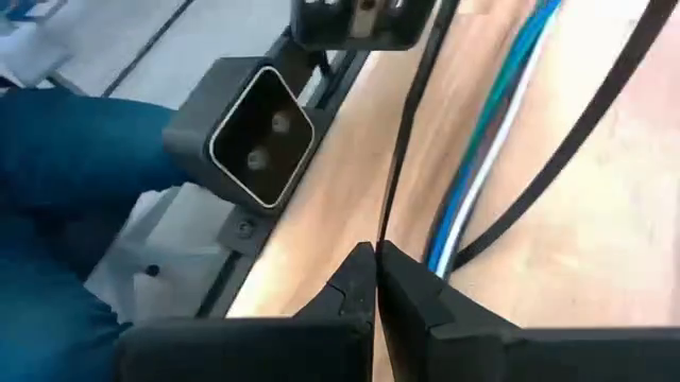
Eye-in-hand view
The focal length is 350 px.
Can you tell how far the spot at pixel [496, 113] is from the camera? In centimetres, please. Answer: about 14.2 centimetres
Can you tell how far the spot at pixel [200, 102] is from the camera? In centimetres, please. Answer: about 11.8 centimetres
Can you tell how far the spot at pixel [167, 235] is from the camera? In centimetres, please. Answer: about 116.2 centimetres
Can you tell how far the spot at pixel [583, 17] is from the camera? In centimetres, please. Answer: about 15.3 centimetres
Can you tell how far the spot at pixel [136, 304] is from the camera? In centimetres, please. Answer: about 105.8 centimetres
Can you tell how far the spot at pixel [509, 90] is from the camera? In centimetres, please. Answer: about 14.5 centimetres
